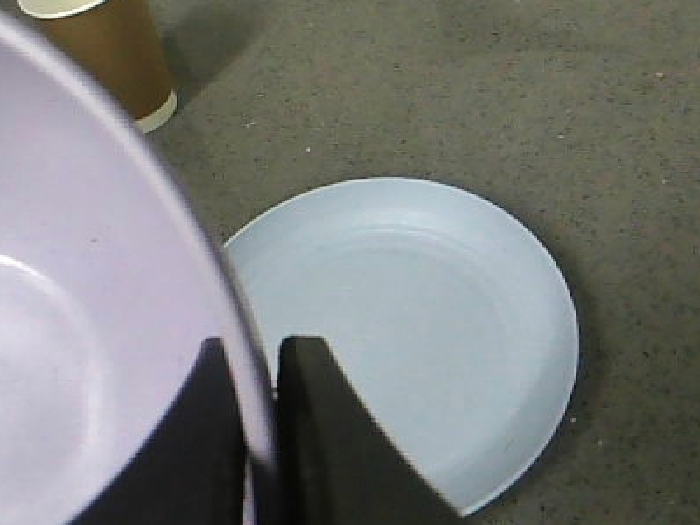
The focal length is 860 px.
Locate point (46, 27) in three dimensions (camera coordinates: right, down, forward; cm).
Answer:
(-20.2, -15.6, 55.0)

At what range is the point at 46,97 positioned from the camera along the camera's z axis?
0.127 metres

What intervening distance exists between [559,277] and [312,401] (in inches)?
14.95

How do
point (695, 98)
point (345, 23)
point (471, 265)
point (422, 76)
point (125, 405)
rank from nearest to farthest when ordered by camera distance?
point (125, 405) → point (471, 265) → point (695, 98) → point (422, 76) → point (345, 23)

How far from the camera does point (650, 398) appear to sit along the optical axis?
1.454 feet

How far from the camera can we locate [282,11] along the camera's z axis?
2.311ft

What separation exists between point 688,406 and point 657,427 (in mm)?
19

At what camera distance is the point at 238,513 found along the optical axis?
0.278ft

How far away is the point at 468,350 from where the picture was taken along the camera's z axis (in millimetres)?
468

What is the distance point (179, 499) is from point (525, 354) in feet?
1.301

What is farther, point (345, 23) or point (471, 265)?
point (345, 23)

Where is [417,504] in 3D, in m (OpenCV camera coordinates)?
(0.006, 0.021, 0.079)

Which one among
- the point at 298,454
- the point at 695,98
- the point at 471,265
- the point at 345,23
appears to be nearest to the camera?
the point at 298,454

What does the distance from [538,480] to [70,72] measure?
363mm

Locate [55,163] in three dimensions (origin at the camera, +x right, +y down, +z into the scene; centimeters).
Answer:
(-4.8, -1.6, 13.6)

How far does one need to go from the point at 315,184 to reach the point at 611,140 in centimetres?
18.7

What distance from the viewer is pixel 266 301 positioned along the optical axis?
0.509 metres

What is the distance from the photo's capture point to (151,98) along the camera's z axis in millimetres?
624

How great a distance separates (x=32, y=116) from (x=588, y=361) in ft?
1.242

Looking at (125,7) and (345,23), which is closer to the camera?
(125,7)

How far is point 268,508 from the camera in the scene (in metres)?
0.095

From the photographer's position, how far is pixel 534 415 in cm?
42.9

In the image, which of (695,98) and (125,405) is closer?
(125,405)
